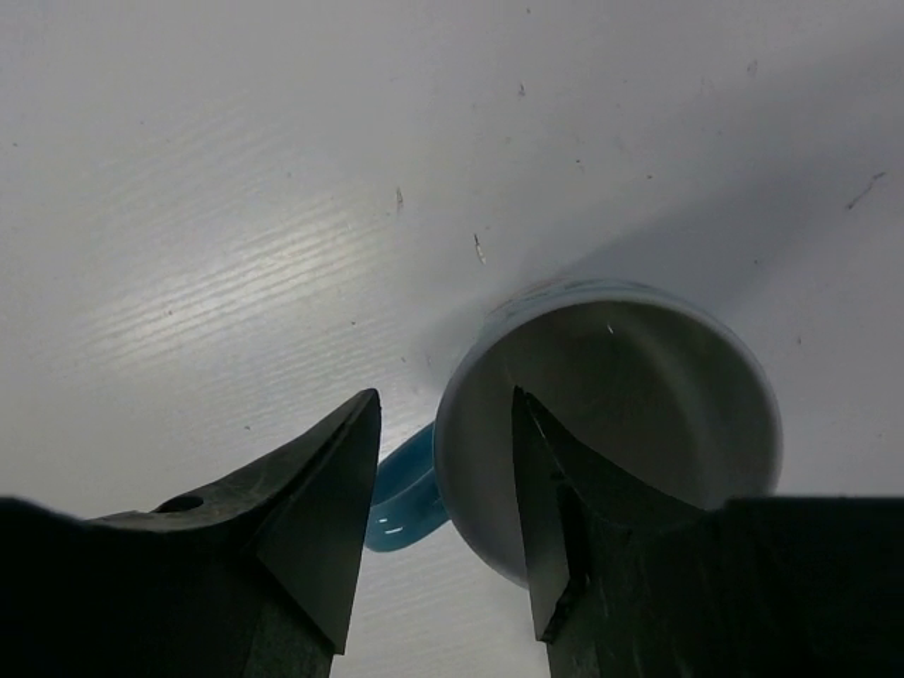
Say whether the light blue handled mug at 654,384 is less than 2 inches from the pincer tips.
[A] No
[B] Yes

A

